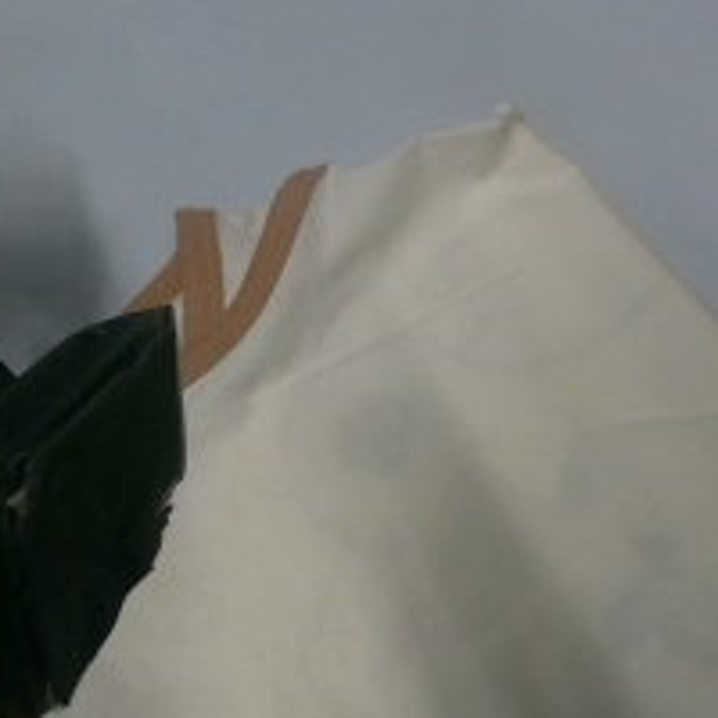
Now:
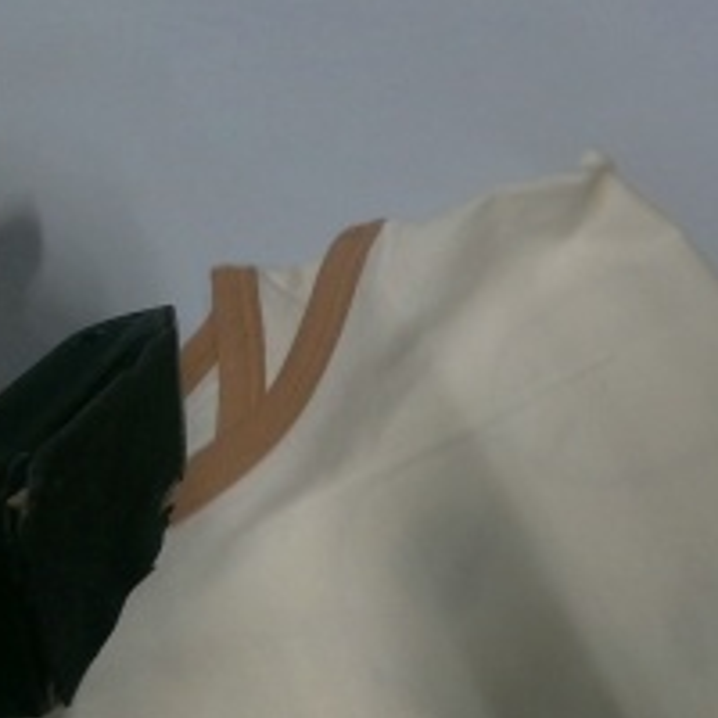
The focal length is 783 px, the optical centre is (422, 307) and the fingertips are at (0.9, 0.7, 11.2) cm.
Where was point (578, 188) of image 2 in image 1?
[493, 134]
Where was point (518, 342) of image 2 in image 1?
[442, 260]
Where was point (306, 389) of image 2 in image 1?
[260, 303]
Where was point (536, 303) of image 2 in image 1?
[458, 229]
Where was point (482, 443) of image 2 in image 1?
[410, 341]
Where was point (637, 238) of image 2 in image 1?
[542, 174]
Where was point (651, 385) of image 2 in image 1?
[552, 290]
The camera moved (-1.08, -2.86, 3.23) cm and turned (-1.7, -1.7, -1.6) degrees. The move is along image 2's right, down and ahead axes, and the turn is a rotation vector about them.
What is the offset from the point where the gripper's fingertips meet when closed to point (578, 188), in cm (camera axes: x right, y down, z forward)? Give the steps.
In image 1: (493, 134)
Lens distortion: small
Corrected for the turn = (493, 134) rotated by (1.7, 1.7, 1.6) degrees = (522, 111)
Disparity in y = 111 - 188 = -77 px
Pixels from centre = 111 - 307 = -196 px
Depth = (focal length * move down - pixels from centre * move ahead) / disparity = (783 * (-2.86) - (-196) * 3.23) / (-77) = (-2239.38 - (-633.08)) / (-77) = -1606.3 / (-77) = 20.9 cm
Right of the camera = (x - centre x) * depth / focal length = (578 - 422) * 20.9 / 783 = 4.2 cm
Down from the camera = (y - centre y) * depth / focal length = (188 - 307) * 20.9 / 783 = -3.2 cm
From the fingertips = (right, down, depth) - fingertips = (4.2, -3.2, 20.9) - (0.9, 0.7, 11.2) = (3.3, -3.9, 9.7) cm
If I closed now, would that point be between the fingertips? no
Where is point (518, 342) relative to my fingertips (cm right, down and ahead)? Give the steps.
In image 1: (442, 260)
Lens distortion: small
Corrected for the turn = (442, 260) rotated by (1.7, 1.7, 1.6) degrees = (467, 237)
Disparity in y = 237 - 342 = -105 px
Pixels from centre = 237 - 307 = -70 px
Depth = (focal length * move down - pixels from centre * move ahead) / disparity = (783 * (-2.86) - (-70) * 3.23) / (-105) = (-2239.38 - (-226.1)) / (-105) = -2013.28 / (-105) = 19.2 cm
Right of the camera = (x - centre x) * depth / focal length = (518 - 422) * 19.2 / 783 = 2.4 cm
Down from the camera = (y - centre y) * depth / focal length = (342 - 307) * 19.2 / 783 = 0.9 cm
From the fingertips = (right, down, depth) - fingertips = (2.4, 0.9, 19.2) - (0.9, 0.7, 11.2) = (1.5, 0.2, 8.0) cm
If I closed now, would that point be between the fingertips? no
